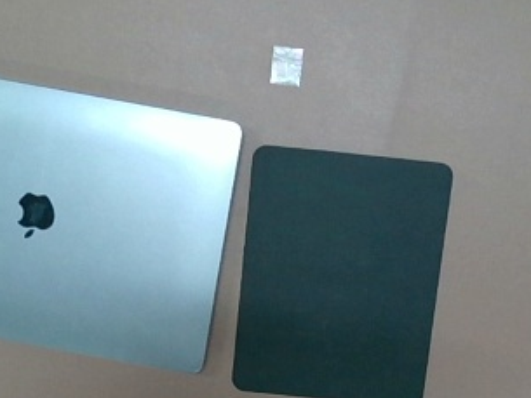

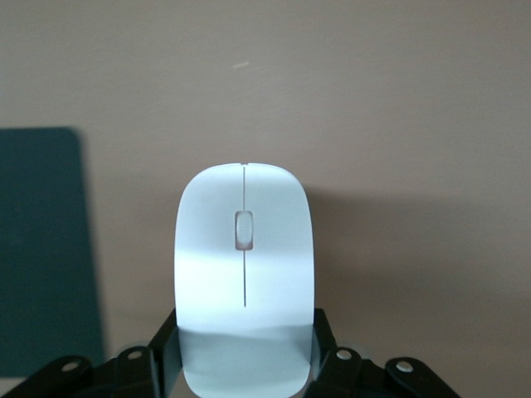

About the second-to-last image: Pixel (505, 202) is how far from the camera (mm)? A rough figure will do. 551 mm.
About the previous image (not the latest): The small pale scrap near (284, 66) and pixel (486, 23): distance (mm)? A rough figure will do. 163 mm.
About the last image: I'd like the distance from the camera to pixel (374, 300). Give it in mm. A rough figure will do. 250 mm.
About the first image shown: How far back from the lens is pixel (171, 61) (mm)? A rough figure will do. 553 mm.
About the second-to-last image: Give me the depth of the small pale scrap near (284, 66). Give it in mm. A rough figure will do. 551 mm.
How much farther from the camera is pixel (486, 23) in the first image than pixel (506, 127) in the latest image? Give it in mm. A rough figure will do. 321 mm.
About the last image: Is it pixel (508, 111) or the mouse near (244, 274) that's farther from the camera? Pixel (508, 111).
